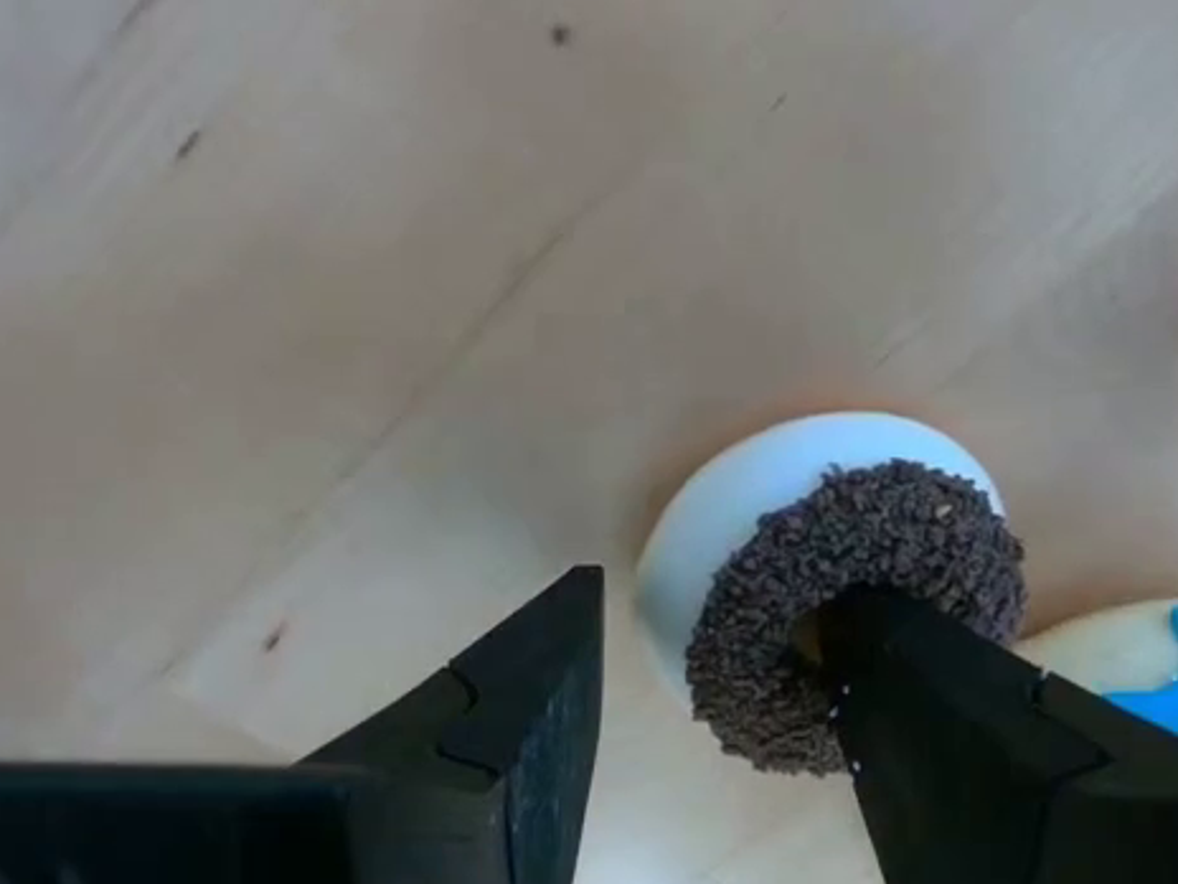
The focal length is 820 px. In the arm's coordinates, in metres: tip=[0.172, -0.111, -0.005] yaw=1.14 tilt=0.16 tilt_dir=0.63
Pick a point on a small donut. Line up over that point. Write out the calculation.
Small donut: at (828, 537)
Spot straight below the gripper: (687, 600)
Gap right in the picture: about 0.013 m
Gap up in the picture: about 0.016 m
Picture right, in the arm's axes = (cos(yaw), sin(yaw)) = (cos(1.14), sin(1.14)) = (0.418, 0.909)
Picture up, in the arm's axes = (-sin(yaw), cos(yaw)) = (-0.909, 0.418)
Move = gap right * picture right + gap up * picture up = 0.013 * (0.418, 0.909) + 0.016 * (-0.909, 0.418) = (-0.009, 0.019) m
Goal = tip + move = (0.172, -0.111) + (-0.009, 0.019) = (0.163, -0.092) m
Distance to move = sqrt((-0.009)^2 + 0.019^2) = 0.021 m
Lined up before the move (within 0.02 m)? 0.021 >= 0.02, so no
